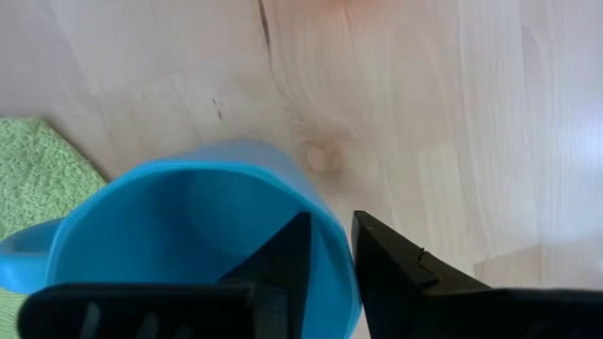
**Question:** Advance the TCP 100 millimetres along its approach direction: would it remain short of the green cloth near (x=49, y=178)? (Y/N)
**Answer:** N

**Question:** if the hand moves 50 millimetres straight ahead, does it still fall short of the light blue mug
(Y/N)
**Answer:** N

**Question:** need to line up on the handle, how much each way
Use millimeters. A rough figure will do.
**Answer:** Jog 91 millimetres to the left and 2 millimetres down.

